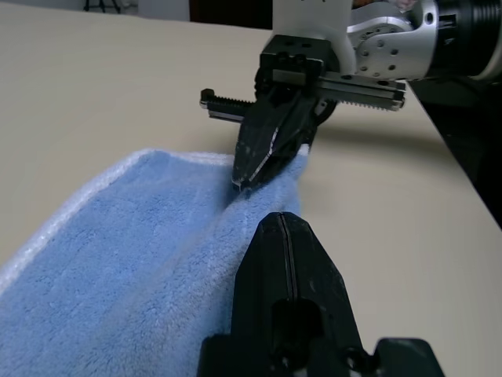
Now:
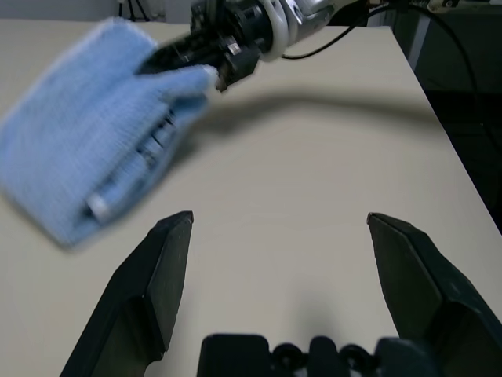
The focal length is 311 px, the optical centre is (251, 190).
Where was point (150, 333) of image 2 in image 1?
on the gripper
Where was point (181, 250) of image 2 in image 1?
on the gripper
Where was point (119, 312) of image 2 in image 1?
on the gripper
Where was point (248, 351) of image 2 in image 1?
on the gripper
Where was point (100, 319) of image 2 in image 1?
on the gripper
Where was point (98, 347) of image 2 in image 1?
on the gripper
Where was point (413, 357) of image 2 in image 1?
on the gripper
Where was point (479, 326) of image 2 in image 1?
on the gripper
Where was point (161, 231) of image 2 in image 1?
on the gripper
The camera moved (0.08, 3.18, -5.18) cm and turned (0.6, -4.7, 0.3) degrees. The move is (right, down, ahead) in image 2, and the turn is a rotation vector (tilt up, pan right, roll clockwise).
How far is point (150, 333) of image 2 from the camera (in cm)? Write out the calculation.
Same point in image 1: it moves with the camera, so can't triangulate
Depth by eye ≈ 8.1 cm
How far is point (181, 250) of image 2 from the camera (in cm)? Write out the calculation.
Same point in image 1: it moves with the camera, so can't triangulate
Depth by eye ≈ 10.9 cm
